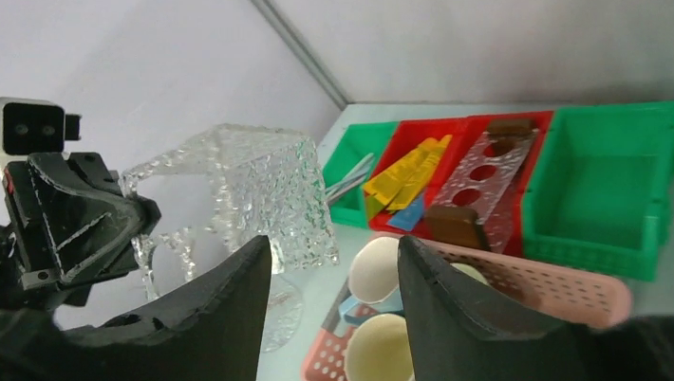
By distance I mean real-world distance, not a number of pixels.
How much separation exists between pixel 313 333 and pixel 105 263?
0.40 meters

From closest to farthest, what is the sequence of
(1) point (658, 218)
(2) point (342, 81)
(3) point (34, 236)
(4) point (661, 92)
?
1. (3) point (34, 236)
2. (1) point (658, 218)
3. (4) point (661, 92)
4. (2) point (342, 81)

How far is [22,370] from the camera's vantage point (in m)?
0.04

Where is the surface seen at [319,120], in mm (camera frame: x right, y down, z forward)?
(-43, -169, 993)

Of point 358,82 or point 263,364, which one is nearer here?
point 263,364

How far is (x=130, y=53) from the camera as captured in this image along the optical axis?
731mm

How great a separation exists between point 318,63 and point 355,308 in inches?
24.41

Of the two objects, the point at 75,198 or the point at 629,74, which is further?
the point at 629,74

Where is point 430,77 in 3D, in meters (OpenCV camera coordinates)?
(0.171, -0.208, 0.753)

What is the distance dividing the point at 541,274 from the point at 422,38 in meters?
0.45

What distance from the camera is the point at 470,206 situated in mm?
449

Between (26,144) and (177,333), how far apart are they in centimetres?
34.0

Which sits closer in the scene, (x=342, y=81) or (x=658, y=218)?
(x=658, y=218)

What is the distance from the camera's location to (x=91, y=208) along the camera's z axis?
270 millimetres

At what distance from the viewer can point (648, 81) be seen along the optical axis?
51.2 centimetres

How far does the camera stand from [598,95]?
0.57 m

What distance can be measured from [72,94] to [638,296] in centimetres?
84.1

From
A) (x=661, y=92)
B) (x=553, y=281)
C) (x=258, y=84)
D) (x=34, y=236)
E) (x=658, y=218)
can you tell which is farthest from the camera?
(x=258, y=84)

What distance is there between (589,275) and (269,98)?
0.72 metres

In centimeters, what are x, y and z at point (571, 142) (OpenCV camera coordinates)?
(29.0, -5.9, 50.5)

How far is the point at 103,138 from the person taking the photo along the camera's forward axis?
2.375 ft

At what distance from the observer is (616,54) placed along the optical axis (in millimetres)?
508

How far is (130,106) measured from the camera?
743 millimetres
